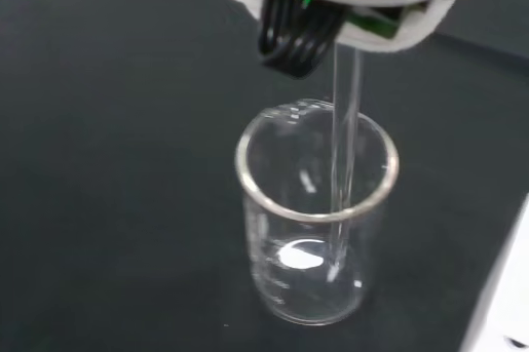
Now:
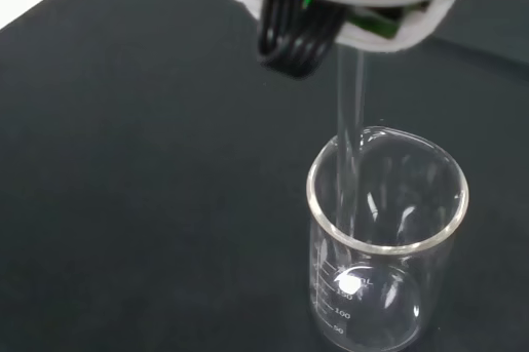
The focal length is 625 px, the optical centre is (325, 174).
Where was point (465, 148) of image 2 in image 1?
[408, 123]
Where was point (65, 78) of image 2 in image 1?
[4, 57]
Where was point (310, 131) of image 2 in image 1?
[256, 109]
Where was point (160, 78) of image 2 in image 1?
[103, 56]
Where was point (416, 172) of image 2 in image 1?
[350, 146]
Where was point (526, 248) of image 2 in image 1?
[464, 219]
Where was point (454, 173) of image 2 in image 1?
[381, 144]
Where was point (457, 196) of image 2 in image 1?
[384, 165]
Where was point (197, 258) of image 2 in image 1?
[140, 235]
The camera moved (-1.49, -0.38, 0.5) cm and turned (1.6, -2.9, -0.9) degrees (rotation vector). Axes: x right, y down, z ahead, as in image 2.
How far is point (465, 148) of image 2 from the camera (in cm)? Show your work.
Match in image 1: (408, 123)
Lens distortion: small
Without the rotation = (408, 123) rotated by (-1.6, 2.9, 0.9) degrees = (441, 142)
Disparity in x = 441 - 465 = -24 px
Pixels from centre = 441 - 325 = 116 px
Depth = (focal length * move right - pixels from centre * move ahead) / disparity = (625 * (-1.49) - 116 * 0.5) / (-24) = (-931.25 - 58) / (-24) = -989.25 / (-24) = 41.2 cm
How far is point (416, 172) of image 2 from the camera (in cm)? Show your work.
Match in image 1: (350, 146)
Lens distortion: small
Without the rotation = (350, 146) rotated by (-1.6, 2.9, 0.9) degrees = (382, 164)
Disparity in x = 382 - 416 = -34 px
Pixels from centre = 382 - 325 = 57 px
Depth = (focal length * move right - pixels from centre * move ahead) / disparity = (625 * (-1.49) - 57 * 0.5) / (-34) = (-931.25 - 28.5) / (-34) = -959.75 / (-34) = 28.2 cm
